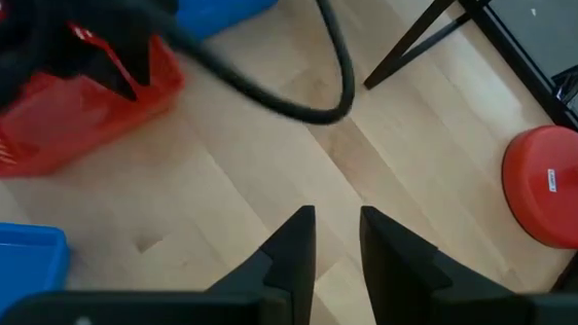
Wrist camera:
Left or right: which lateral move takes the gripper away from the red basket located at <69, 115>? Answer in JSON.
Answer: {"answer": "right"}
In the frame, are the gripper jaws left or right of the blue basket located at <24, 249>? Answer in JSON.
Answer: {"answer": "right"}
